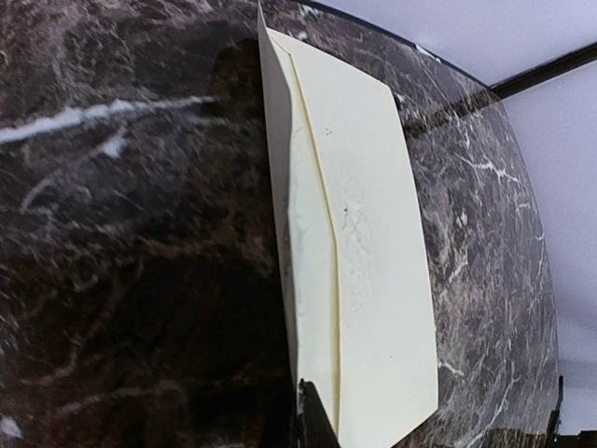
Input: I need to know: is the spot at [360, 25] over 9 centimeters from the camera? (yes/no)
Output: Yes
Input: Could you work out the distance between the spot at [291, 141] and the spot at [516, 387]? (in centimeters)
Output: Roughly 37.5 centimeters in a straight line.
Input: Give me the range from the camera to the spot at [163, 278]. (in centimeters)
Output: That's 9.5 centimeters.
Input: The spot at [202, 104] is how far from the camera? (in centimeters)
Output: Around 11.6 centimeters.
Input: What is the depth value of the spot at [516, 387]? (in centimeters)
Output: Around 27.7 centimeters.
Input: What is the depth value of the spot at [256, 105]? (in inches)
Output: 5.2 inches.
